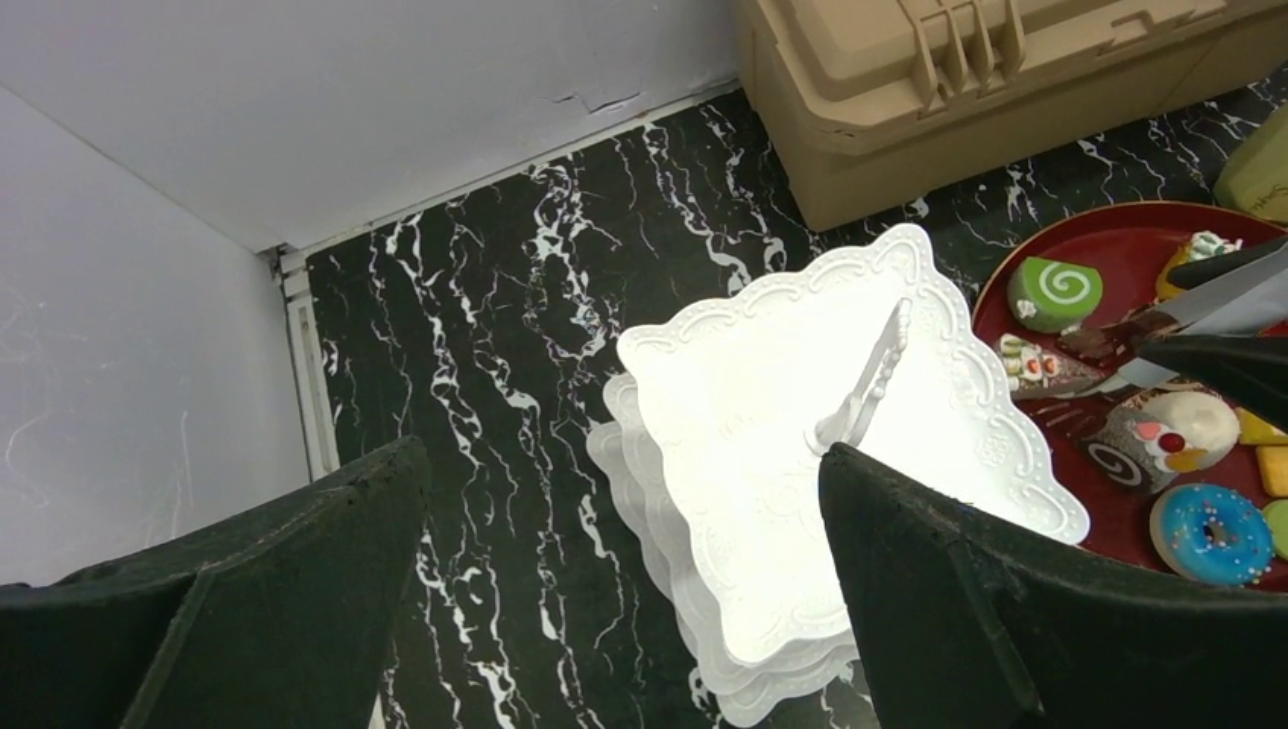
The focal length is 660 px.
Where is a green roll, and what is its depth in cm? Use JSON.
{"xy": [1057, 289], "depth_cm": 49.7}
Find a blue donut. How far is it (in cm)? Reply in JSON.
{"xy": [1209, 530], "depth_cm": 44.3}
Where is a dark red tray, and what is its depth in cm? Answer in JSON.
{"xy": [1120, 239], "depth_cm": 53.6}
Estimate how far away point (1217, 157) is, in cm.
54.8
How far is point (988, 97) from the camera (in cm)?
41.5
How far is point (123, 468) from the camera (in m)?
0.433
